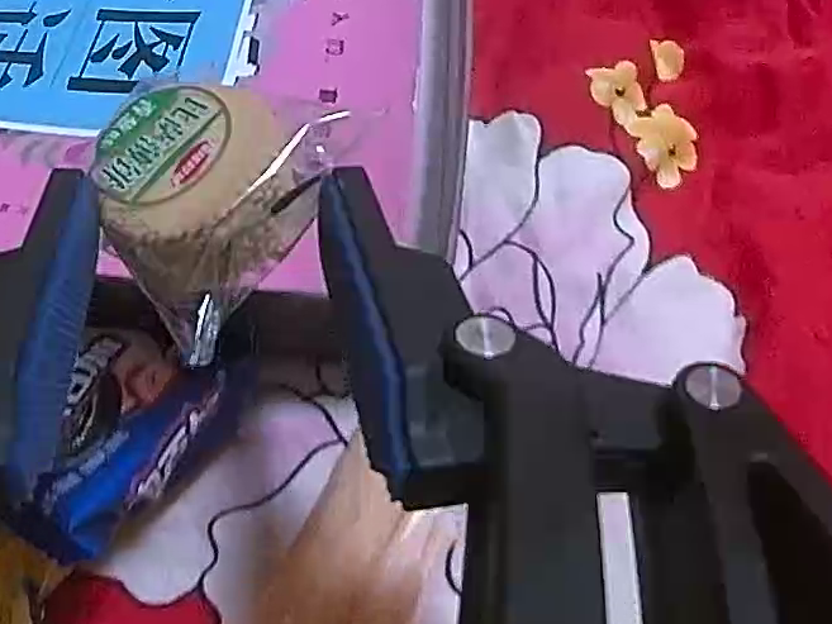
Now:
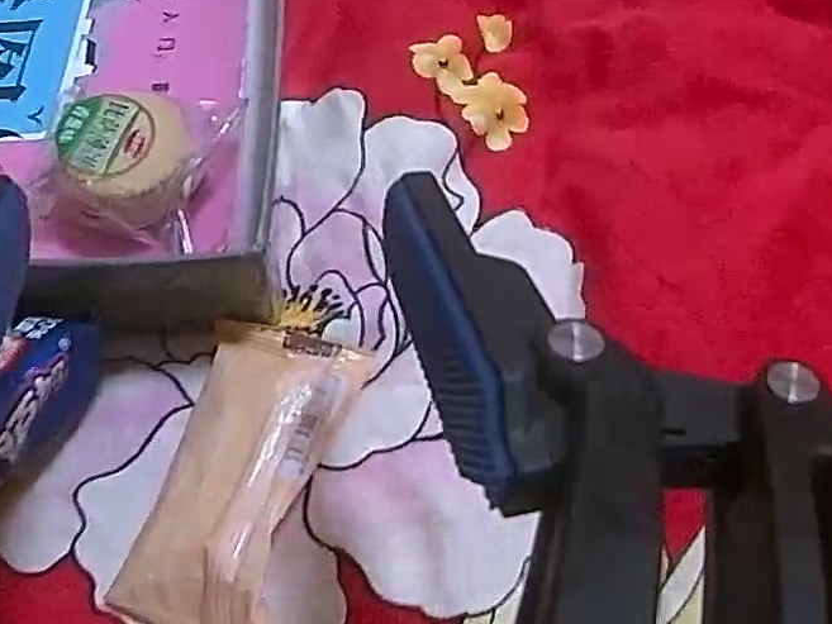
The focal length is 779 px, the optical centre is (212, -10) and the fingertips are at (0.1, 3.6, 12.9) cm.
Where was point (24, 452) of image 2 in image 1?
[167, 486]
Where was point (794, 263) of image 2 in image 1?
out of view
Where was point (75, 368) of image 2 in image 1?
[226, 395]
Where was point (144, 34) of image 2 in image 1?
[311, 35]
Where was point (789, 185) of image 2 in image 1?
out of view
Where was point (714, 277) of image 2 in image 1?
out of view
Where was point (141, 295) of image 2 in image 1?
[298, 317]
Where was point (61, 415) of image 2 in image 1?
[206, 444]
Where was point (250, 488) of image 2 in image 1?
[405, 538]
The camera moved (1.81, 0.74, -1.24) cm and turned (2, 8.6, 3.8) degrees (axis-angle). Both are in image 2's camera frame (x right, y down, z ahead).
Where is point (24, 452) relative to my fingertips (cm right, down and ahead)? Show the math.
Same point in image 1: (167, 486)
Lens distortion: large, but it has little effect on this depth
With the camera's turn undone = (167, 486) rotated by (-2, -8.6, -3.8) degrees = (81, 540)
Shift in y = 540 - 452 = 88 px
Pixels from centre = 540 - (-10) = 550 px
Depth = (focal length · move down - pixels from centre · move ahead) / shift = (779 · 0.74 - 550 · (-1.24)) / 88 = (576.46 - (-682)) / 88 = 1258.46 / 88 = 14.3 cm
Right of the camera ≈ -4.0 cm
Down from the camera ≈ 9.9 cm
Offset = (right, down, depth) - fingertips = (-4.0, 9.9, 14.3) - (0.1, 3.6, 12.9) = (-4.1, 6.3, 1.4) cm
Would closing now pinch that exact spot? no
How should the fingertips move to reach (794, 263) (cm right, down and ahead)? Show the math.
Same point in image 1: out of view, so can't triangulate
Depth ≈ 15.2 cm
Right of the camera ≈ 15.2 cm
Down from the camera ≈ 7.1 cm
Offset = (right, down, depth) - fingertips = (15.2, 7.1, 15.2) - (0.1, 3.6, 12.9) = (15.1, 3.5, 2.3) cm
Would closing now pinch that exact spot? no
